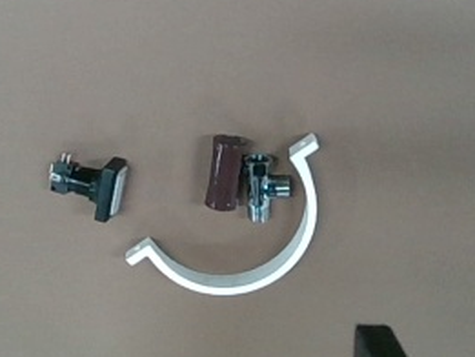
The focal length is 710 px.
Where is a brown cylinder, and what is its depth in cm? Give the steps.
Location: (226, 144)
Opposite edges: (222, 210), (231, 135)
Size in the image = √((231 - 222)² + (210 - 135)²) = 76 px
True size ≈ 6.6 cm
Depth = focal length × true size / size in the image = 710 × 6.6 / 76 = 61.7 cm
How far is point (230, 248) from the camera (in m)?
0.643
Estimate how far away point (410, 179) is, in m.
0.624
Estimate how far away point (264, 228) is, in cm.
63.8
